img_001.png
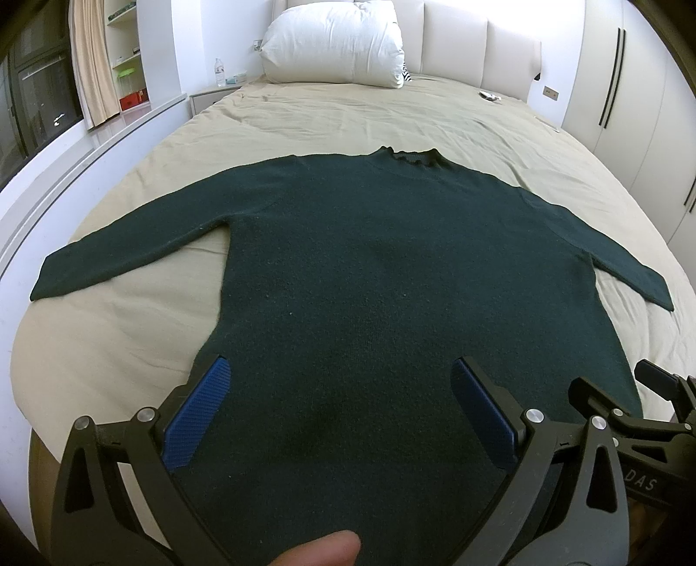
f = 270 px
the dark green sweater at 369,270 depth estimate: 276 millimetres.
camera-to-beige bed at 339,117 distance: 602 millimetres.
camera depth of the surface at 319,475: 152 millimetres.
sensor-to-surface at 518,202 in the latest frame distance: 379 millimetres.
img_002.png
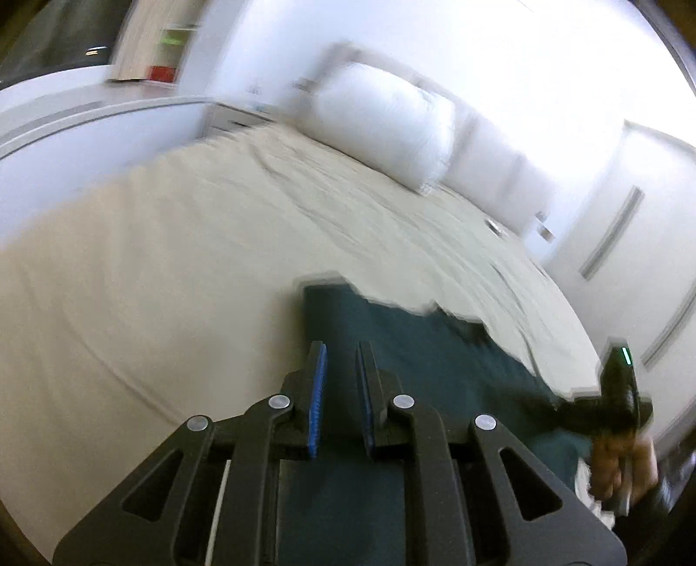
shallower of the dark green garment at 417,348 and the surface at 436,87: The dark green garment at 417,348.
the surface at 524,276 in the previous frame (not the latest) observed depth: 282 millimetres.
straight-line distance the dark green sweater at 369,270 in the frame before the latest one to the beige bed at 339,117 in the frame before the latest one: 530 millimetres.
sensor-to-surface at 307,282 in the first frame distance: 262 millimetres.
